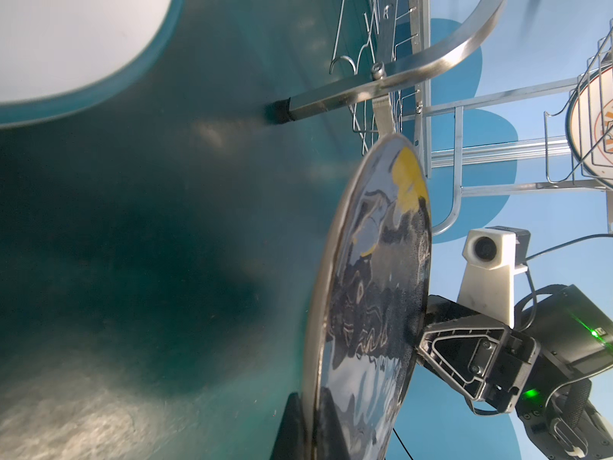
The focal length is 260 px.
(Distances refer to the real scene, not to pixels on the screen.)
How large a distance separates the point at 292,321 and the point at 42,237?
0.617 ft

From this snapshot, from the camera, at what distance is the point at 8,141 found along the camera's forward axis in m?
0.080

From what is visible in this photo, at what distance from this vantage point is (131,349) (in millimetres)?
111

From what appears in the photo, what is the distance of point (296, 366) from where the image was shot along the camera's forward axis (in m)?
0.246

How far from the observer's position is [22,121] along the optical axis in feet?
0.246

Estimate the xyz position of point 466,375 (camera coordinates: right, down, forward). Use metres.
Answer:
(0.125, 0.107, 0.193)

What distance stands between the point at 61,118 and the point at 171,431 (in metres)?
0.139

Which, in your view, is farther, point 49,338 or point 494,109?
point 494,109

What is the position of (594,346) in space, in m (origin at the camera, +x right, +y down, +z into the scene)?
(0.245, 0.092, 0.210)

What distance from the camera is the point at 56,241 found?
0.292 feet

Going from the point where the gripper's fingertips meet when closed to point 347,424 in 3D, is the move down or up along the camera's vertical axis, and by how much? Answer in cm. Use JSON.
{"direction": "down", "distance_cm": 3.0}

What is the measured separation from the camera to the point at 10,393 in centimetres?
7.8

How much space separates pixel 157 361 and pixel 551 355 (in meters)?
0.318

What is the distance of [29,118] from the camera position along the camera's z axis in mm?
75

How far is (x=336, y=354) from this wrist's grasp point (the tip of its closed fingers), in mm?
18

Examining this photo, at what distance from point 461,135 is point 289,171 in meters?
0.370

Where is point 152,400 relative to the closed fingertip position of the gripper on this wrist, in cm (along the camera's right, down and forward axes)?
(-7.5, 1.9, 2.7)

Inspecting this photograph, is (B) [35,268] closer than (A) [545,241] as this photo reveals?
Yes

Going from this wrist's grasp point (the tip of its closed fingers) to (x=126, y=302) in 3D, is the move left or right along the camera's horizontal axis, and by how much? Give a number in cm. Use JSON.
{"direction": "left", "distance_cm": 7.8}

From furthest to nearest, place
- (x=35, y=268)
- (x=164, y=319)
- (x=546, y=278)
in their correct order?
(x=546, y=278) > (x=164, y=319) > (x=35, y=268)

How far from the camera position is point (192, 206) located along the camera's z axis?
0.139 meters

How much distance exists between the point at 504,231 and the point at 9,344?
31.1cm

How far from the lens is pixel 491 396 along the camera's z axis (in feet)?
0.630

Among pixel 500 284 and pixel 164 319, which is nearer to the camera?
pixel 164 319

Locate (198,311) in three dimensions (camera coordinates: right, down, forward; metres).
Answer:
(-0.061, 0.044, 0.142)

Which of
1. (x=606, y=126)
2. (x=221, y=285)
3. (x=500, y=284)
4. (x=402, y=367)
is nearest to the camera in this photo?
(x=221, y=285)
